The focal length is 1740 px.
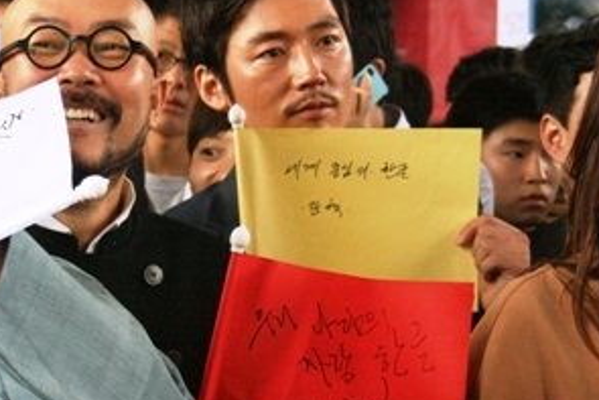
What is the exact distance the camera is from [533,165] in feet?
13.2

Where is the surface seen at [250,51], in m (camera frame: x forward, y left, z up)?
(2.84, 0.08, 0.24)

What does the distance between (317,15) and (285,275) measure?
75 centimetres

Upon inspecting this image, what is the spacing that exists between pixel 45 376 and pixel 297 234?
28.6 inches

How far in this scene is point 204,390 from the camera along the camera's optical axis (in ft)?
7.21

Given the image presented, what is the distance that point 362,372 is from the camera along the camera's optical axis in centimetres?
222

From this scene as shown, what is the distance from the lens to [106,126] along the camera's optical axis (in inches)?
89.8

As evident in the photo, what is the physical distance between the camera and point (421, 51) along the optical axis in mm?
11831

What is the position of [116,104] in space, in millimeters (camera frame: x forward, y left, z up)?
(2281, 240, 126)

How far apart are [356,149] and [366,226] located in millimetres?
110

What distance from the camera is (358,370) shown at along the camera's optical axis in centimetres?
222

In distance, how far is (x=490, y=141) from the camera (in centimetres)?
407

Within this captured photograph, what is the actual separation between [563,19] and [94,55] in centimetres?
629

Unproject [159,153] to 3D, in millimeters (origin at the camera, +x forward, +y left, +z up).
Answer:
(4357, 351, 117)

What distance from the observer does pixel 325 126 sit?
9.04 feet

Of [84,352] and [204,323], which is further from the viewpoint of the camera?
[204,323]

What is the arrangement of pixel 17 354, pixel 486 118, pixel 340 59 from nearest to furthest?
pixel 17 354 < pixel 340 59 < pixel 486 118

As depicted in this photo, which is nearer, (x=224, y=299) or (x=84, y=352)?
(x=84, y=352)

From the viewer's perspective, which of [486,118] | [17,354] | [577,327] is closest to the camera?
[17,354]

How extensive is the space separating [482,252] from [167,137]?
1913mm

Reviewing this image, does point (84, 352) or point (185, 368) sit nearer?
point (84, 352)

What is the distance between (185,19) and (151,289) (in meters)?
0.80

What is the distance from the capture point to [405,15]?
40.1ft
